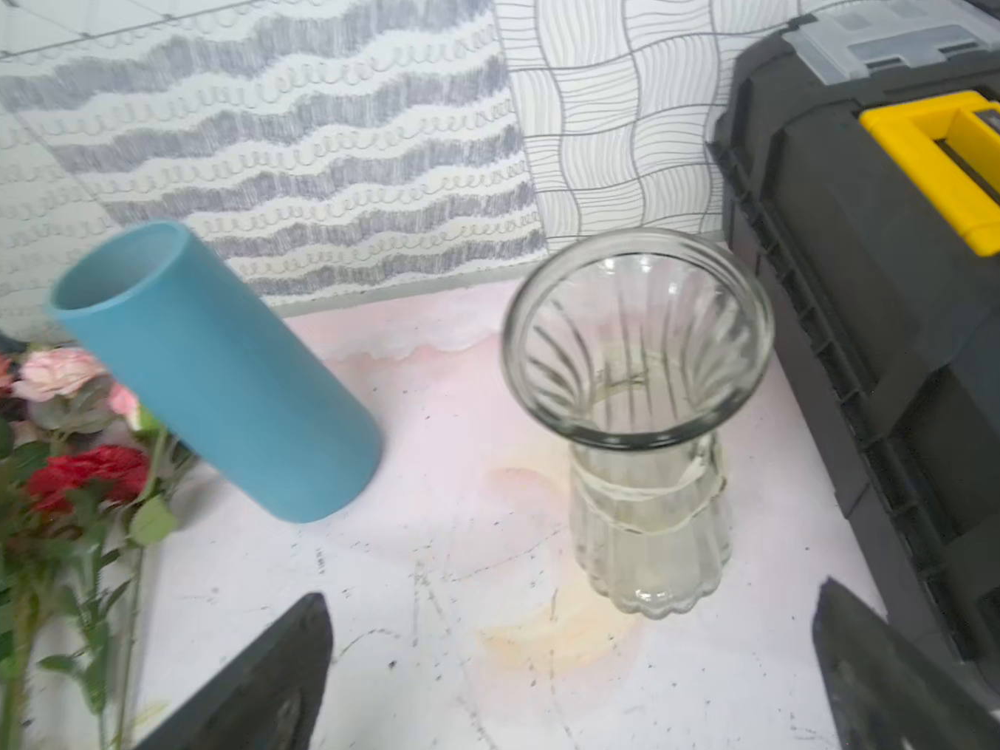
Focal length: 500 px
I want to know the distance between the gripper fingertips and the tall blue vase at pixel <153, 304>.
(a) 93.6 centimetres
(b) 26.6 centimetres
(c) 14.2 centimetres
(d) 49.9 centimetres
b
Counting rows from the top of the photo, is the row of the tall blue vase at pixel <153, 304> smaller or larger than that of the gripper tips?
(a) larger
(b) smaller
b
